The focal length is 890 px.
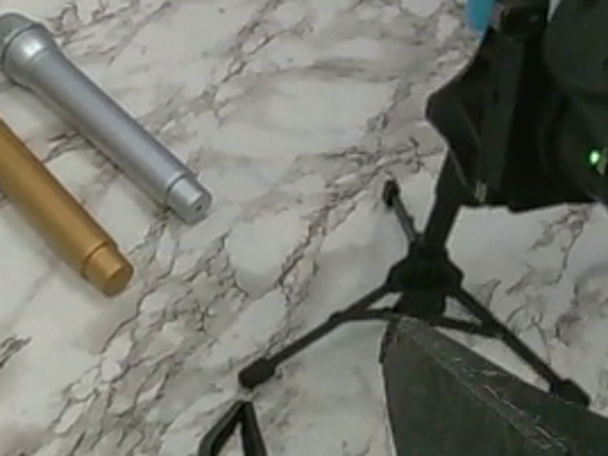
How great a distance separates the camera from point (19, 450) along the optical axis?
47.9cm

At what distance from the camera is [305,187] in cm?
64.6

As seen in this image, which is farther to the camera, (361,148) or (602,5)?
(361,148)

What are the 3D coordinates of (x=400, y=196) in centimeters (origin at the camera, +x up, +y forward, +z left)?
(2.3, 65.4, -6.6)

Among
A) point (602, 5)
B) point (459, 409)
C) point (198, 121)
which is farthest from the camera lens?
point (198, 121)

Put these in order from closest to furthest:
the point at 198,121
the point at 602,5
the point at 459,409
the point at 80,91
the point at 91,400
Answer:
1. the point at 459,409
2. the point at 602,5
3. the point at 91,400
4. the point at 80,91
5. the point at 198,121

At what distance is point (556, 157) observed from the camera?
36.7 centimetres

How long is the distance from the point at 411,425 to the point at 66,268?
1.508 ft

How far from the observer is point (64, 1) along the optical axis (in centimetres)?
75.5

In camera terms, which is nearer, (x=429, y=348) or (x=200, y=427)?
(x=429, y=348)

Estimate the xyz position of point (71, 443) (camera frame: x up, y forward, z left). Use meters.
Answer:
(-0.122, 0.488, 0.131)

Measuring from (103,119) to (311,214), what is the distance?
6.40 inches

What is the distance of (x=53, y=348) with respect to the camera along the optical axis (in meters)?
0.526

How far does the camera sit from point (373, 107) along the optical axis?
714 mm

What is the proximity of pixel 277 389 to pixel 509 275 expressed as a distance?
0.605 feet

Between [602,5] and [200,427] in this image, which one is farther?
[200,427]

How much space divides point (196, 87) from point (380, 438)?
32.1cm

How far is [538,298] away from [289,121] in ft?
0.728

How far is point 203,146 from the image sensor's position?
65.9 cm

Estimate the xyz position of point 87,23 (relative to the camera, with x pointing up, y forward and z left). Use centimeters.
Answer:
(17.4, 73.9, 18.5)

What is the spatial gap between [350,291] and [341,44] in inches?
10.23

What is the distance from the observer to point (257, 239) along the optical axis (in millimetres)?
607

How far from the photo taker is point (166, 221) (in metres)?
0.606
